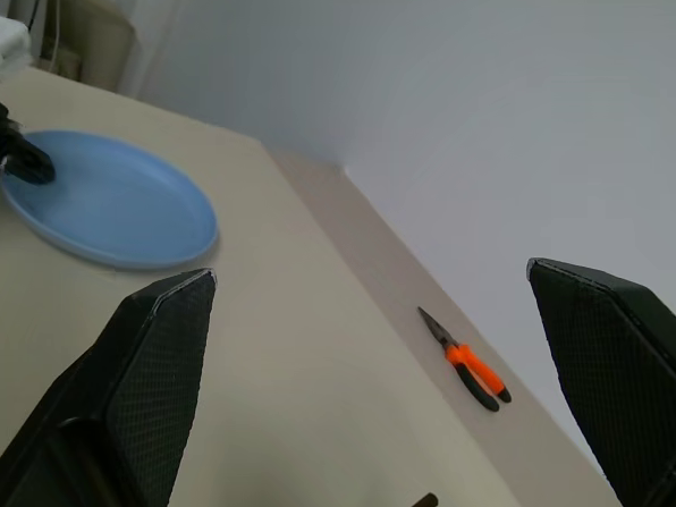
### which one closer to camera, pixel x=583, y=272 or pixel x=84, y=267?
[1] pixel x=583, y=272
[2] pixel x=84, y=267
[1]

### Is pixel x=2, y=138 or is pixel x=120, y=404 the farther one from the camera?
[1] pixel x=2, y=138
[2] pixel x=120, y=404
[1]

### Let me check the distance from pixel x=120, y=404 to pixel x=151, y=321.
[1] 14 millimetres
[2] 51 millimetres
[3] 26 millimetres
[1]

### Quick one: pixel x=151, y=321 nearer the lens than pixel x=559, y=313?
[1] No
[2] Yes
[2]

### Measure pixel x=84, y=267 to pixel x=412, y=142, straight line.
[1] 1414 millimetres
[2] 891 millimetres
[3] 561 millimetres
[3]

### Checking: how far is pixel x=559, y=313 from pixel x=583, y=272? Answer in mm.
9 millimetres.

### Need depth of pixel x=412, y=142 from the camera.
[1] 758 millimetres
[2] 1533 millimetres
[1]

